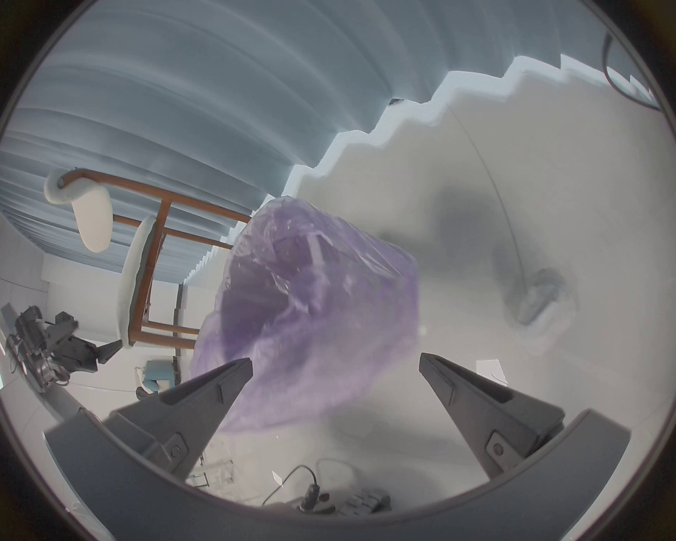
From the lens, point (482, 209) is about 25.2 cm away.
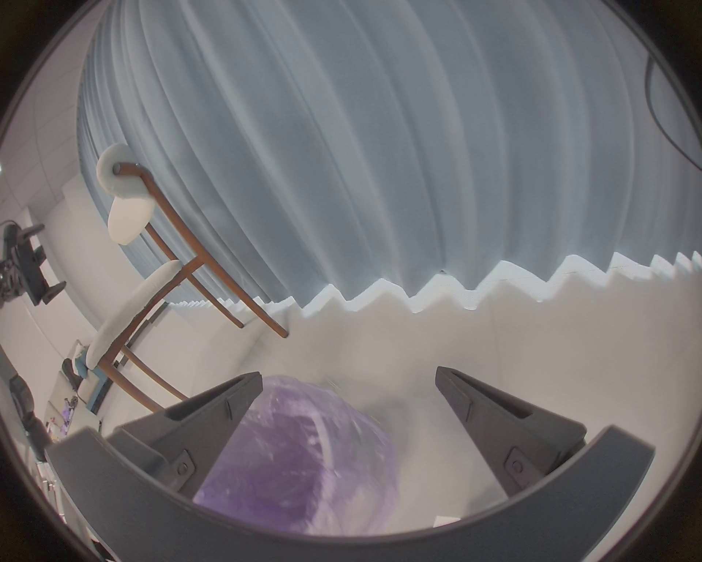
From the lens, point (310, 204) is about 42.7 cm away.
